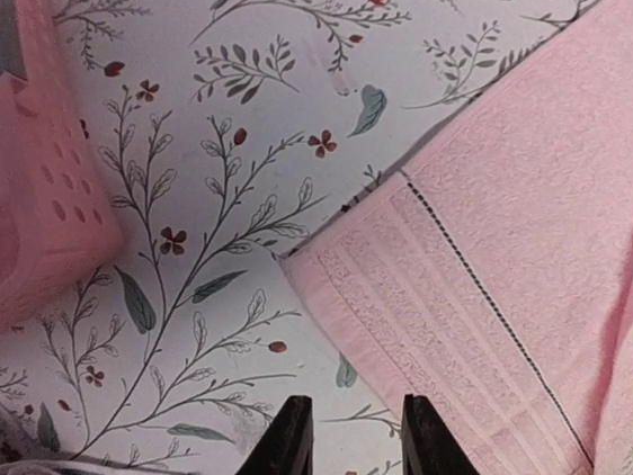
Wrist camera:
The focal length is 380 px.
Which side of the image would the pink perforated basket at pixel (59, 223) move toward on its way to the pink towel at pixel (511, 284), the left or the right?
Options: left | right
right
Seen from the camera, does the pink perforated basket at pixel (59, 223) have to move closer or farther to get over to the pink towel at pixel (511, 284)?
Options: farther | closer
farther
